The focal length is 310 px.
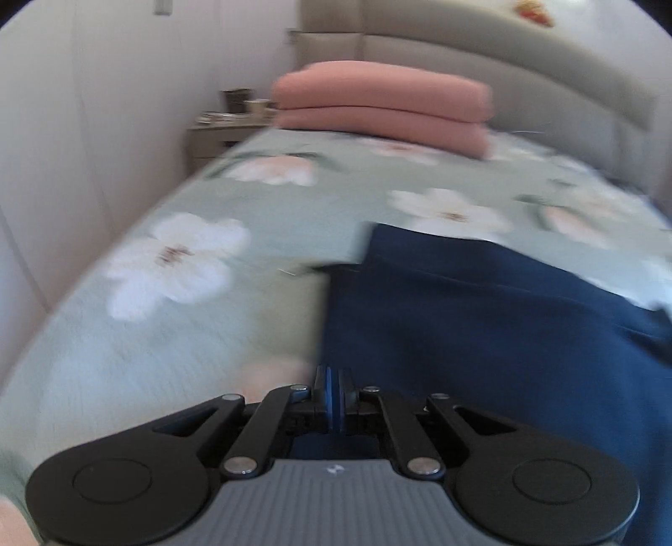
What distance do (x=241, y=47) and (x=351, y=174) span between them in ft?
4.426

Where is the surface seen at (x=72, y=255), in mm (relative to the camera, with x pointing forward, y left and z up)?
(816, 895, 131)

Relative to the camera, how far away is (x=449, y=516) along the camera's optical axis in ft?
0.143

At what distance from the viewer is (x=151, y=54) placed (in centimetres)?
88.4

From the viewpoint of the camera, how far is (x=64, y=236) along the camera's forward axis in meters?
0.761

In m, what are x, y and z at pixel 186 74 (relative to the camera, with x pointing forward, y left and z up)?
(1.157, 0.712, 1.085)

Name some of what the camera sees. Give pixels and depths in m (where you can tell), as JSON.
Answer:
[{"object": "beige padded headboard", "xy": [483, 45], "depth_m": 0.897}, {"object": "floral bedspread", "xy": [176, 294]}, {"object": "large navy blue garment", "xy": [483, 311]}, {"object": "bedside table", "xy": [226, 126], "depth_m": 1.237}]

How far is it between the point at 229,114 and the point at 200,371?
148.9cm

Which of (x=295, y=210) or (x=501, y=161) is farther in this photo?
(x=501, y=161)

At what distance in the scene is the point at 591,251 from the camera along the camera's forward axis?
41.8 centimetres

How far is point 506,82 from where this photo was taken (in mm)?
963

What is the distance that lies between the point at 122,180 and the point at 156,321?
1112 millimetres

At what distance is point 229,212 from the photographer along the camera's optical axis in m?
0.451

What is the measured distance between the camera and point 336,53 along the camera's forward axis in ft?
3.435

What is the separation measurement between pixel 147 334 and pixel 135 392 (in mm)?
58

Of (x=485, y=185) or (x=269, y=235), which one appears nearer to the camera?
(x=269, y=235)

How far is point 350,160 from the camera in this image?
0.619m

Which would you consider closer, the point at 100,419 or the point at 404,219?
the point at 100,419
